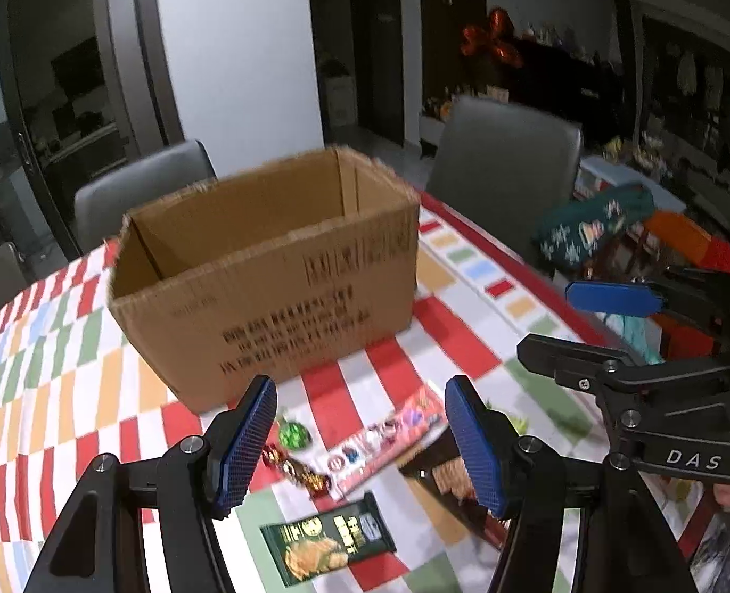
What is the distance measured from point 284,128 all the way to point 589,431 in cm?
142.6

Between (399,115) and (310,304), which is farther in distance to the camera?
(399,115)

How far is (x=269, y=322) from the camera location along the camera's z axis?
0.750ft

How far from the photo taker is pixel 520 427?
0.771 ft

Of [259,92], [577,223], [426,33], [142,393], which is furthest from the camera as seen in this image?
[426,33]

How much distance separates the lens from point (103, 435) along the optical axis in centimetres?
23.7

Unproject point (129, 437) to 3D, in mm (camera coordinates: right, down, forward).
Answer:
(-233, 140, 240)

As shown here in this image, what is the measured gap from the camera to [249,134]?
1.184 metres

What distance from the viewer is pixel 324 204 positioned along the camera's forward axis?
34.9cm

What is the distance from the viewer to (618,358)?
0.093 metres

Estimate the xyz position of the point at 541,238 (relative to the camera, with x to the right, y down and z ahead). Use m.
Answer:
(0.359, -0.117, 0.591)

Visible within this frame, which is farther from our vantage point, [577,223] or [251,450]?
[577,223]

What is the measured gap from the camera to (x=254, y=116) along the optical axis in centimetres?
114.3

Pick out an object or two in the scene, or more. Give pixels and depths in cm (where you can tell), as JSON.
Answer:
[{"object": "pink snack pack", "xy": [386, 441], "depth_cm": 23.7}, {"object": "open cardboard box", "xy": [269, 276], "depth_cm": 20.3}, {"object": "checkered tablecloth", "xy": [45, 361]}, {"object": "green candy", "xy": [294, 436], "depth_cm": 23.3}, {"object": "dark green snack bar", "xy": [330, 548], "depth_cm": 17.8}, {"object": "red-gold candy", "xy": [295, 470], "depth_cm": 21.5}]

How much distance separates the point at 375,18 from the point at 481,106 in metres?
2.573

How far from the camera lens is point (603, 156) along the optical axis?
163.0 centimetres

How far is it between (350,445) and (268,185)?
0.826 ft

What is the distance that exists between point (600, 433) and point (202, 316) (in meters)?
0.347
